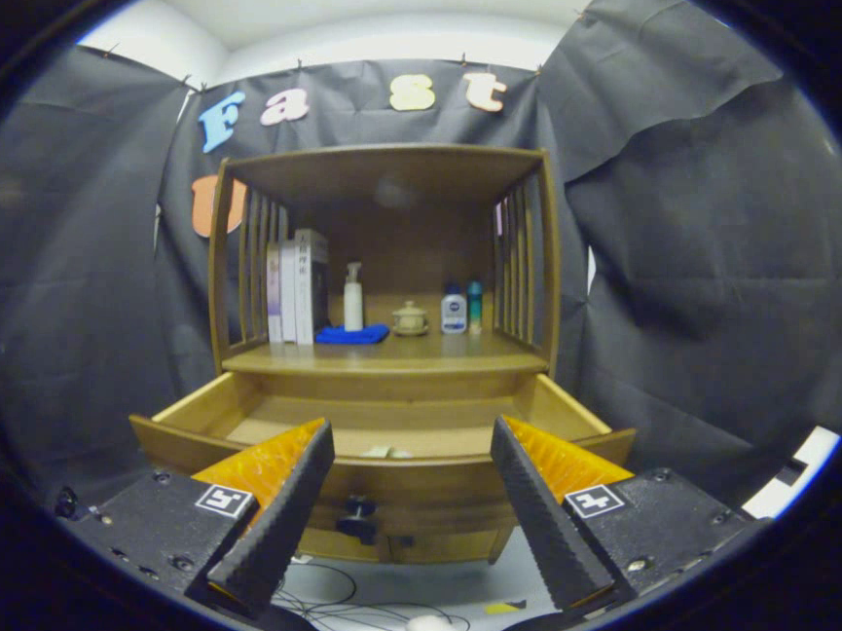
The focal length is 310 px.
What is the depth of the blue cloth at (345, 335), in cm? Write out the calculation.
Physical span ≈ 16.0 cm
Endpoints: (315, 338), (388, 333)
Apparent span = √((388 − 315)² + (338 − 333)²) = 73 px
Depth = focal length × physical span / apparent span = 310 × 16.0 / 73 = 67.9 cm
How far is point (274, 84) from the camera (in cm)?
101.7
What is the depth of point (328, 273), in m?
0.781
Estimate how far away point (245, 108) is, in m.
1.020
